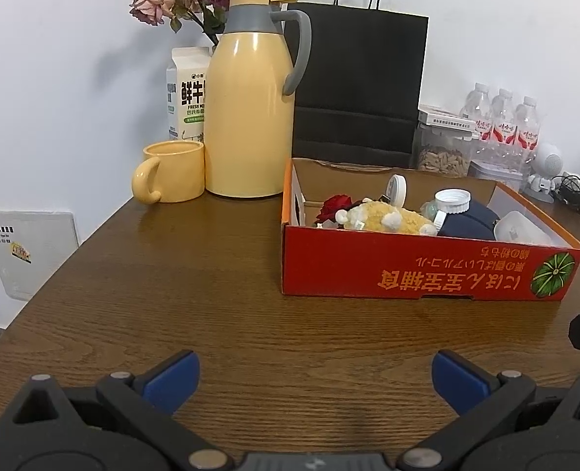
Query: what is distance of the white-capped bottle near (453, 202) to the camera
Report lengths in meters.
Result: 0.369
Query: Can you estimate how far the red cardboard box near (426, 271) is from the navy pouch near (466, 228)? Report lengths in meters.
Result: 0.084
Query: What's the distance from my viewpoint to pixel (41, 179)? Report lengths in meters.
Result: 0.824
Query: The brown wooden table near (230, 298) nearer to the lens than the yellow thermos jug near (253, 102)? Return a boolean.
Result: True
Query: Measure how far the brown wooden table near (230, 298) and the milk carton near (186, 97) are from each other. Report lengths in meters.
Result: 0.388
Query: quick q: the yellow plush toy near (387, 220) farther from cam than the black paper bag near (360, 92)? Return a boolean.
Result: False
